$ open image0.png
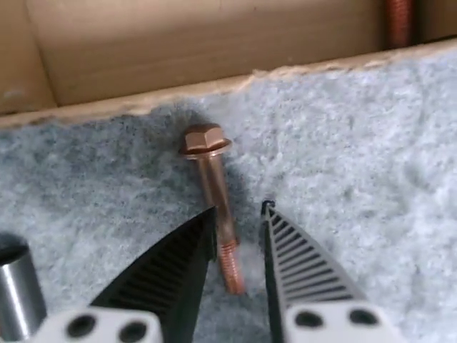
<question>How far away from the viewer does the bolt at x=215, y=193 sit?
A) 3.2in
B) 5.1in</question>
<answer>B) 5.1in</answer>
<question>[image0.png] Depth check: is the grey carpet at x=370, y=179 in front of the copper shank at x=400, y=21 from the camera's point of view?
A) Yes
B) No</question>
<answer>B) No</answer>
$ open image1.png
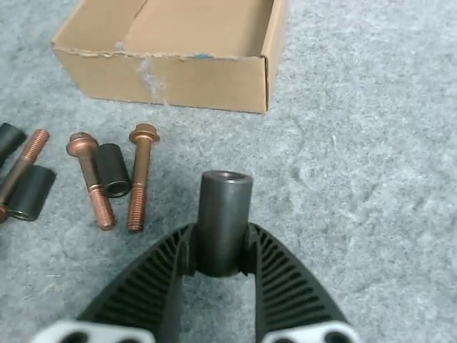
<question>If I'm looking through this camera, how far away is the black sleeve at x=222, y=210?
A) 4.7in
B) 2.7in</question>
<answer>A) 4.7in</answer>
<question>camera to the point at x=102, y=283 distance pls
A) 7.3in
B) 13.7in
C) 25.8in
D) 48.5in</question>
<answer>A) 7.3in</answer>
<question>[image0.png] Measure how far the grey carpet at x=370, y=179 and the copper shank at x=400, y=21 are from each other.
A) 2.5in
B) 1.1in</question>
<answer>A) 2.5in</answer>
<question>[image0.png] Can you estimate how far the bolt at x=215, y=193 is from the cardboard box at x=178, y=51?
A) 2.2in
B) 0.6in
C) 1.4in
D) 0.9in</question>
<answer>A) 2.2in</answer>
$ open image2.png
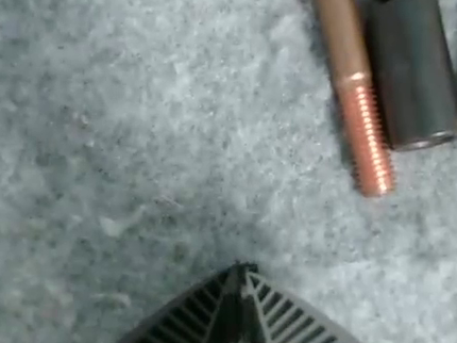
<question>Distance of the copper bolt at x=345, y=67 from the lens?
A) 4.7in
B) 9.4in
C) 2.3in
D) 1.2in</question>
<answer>A) 4.7in</answer>
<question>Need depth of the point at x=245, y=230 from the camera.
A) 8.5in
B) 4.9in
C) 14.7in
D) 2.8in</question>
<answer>B) 4.9in</answer>
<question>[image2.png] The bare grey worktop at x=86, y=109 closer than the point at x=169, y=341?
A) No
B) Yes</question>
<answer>A) No</answer>
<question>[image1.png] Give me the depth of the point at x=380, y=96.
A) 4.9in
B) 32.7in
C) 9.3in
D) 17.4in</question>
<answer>C) 9.3in</answer>
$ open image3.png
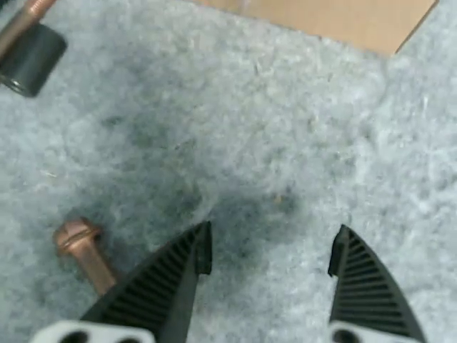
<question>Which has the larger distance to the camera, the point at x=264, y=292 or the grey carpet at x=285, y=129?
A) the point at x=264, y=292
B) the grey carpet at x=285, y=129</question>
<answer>B) the grey carpet at x=285, y=129</answer>
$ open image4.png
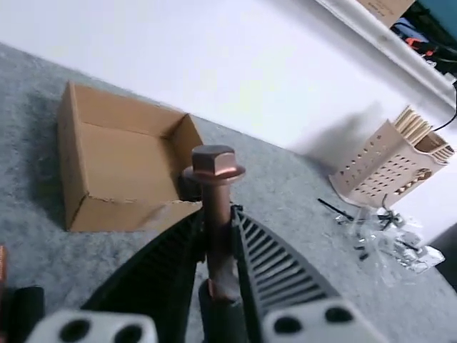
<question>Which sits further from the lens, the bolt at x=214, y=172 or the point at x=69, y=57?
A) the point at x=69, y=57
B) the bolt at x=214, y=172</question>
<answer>A) the point at x=69, y=57</answer>
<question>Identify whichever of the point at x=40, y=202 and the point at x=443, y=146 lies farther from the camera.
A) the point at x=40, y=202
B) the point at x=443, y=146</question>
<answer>B) the point at x=443, y=146</answer>
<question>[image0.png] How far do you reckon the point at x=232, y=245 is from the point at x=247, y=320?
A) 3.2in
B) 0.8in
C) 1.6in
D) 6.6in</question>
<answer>C) 1.6in</answer>
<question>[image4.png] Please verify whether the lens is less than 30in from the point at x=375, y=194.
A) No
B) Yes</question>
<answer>B) Yes</answer>
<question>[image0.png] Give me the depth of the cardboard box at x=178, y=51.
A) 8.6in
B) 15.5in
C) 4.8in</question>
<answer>C) 4.8in</answer>
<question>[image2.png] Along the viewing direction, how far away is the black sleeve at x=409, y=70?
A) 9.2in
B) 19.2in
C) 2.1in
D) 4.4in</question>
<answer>D) 4.4in</answer>
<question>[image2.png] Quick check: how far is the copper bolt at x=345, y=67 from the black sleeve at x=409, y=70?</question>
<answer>0.6in</answer>
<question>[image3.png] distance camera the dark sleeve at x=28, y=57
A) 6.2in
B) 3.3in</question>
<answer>A) 6.2in</answer>
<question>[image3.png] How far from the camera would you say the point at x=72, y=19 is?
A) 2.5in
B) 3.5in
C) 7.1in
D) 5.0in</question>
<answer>C) 7.1in</answer>
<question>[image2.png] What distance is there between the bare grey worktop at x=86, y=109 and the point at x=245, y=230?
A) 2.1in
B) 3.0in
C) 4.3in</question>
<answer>A) 2.1in</answer>
